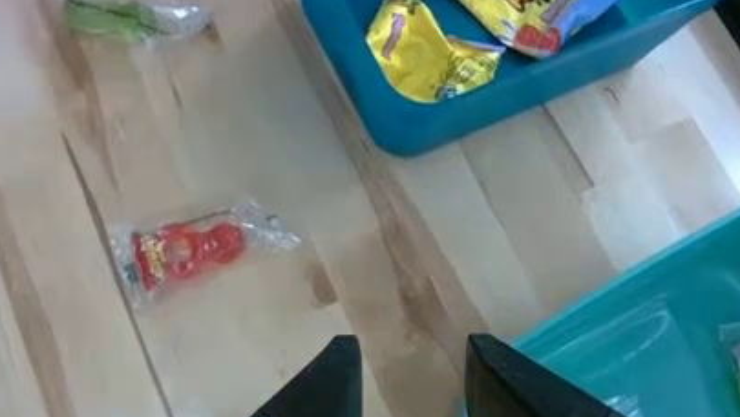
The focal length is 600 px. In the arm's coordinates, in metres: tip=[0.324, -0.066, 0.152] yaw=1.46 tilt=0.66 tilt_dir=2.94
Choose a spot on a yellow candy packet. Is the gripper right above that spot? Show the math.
Yellow candy packet: pixel (437, 66)
Where the gripper would land: (370, 415)
Error right in the image ≈ 0.030 m
Error up in the image ≈ 0.162 m
Image right, in the arm's axes = (cos(yaw), sin(yaw)) = (cos(1.46), sin(1.46)) = (0.111, 0.994)
Image up, in the arm's axes = (-sin(yaw), cos(yaw)) = (-0.994, 0.111)
Move = error right × image right + error up × image up = 0.030 × (0.111, 0.994) + 0.162 × (-0.994, 0.111) = (-0.158, 0.048) m
Goal = tip + move = (0.324, -0.066) + (-0.158, 0.048) = (0.166, -0.018) m
Length of the move = √((-0.158)² + 0.048²) = 0.165 m
Lined up (within 0.02 m)? 0.165 ≥ 0.02, so no
